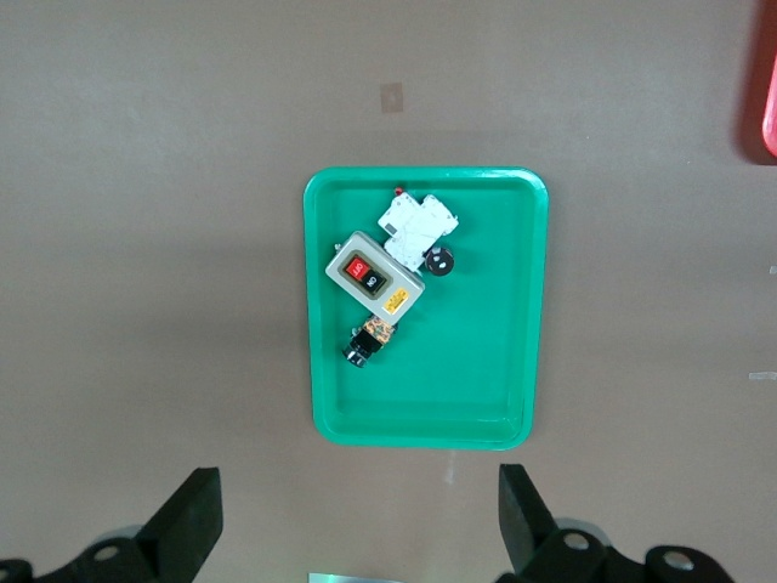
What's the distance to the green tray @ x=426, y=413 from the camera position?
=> approximately 59.3 cm
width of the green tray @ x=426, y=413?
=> approximately 26.3 cm
